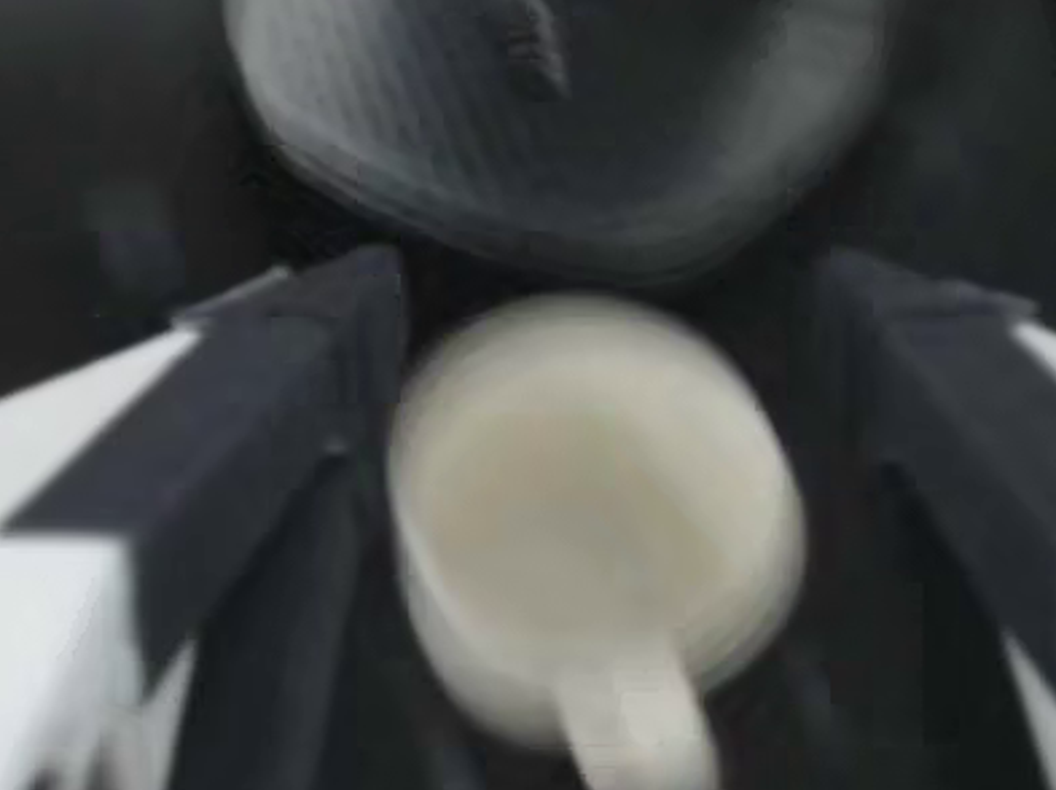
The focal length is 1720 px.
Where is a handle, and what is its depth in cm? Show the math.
Pixel: (635, 729)
Opposite edges: (576, 762), (704, 720)
Size in the image = √((704 - 576)² + (762 - 720)²) = 135 px
Physical size ≈ 3.2 cm
Distance = focal length × physical size / size in the image = 1720 × 3.2 / 135 = 40.8 cm
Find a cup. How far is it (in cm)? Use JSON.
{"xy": [600, 530], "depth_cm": 42.7}
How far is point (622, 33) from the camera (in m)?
0.465
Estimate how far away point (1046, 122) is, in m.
0.517
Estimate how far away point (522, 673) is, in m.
0.408
